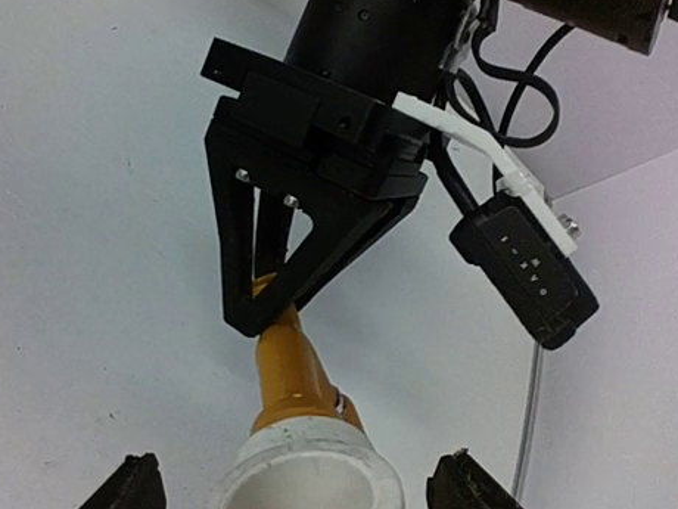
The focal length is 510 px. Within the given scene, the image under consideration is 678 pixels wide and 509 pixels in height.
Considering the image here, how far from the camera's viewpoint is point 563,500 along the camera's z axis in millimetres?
490

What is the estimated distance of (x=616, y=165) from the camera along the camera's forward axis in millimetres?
675

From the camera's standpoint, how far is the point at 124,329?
0.298 meters

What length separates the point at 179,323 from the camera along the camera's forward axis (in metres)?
0.323

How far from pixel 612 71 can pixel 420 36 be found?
0.533 metres

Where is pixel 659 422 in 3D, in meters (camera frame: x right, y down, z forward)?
(0.346, 0.182, 0.454)

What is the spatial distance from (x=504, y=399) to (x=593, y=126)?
0.388m

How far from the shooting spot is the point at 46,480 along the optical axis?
24.1 centimetres

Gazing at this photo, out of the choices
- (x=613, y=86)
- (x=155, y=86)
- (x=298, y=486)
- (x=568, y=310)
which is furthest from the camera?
(x=613, y=86)

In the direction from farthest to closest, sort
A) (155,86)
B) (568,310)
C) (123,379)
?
(155,86)
(123,379)
(568,310)

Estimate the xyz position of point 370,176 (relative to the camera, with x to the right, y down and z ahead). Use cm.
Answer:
(0.9, -2.3, 14.9)

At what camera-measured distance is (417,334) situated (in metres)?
0.462

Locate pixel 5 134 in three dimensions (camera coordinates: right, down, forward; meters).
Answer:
(-0.216, -0.076, 0.274)

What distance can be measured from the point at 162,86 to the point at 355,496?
1.153 feet

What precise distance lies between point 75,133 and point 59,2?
0.118 metres

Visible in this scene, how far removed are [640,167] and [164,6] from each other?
65.9cm

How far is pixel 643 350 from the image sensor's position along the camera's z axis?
518mm

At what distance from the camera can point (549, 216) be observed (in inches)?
5.75

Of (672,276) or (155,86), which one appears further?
(672,276)

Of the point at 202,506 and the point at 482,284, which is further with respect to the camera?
the point at 482,284

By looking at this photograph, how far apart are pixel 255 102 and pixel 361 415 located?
12.22 inches

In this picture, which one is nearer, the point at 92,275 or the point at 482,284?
the point at 92,275

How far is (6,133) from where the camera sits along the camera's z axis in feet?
0.900
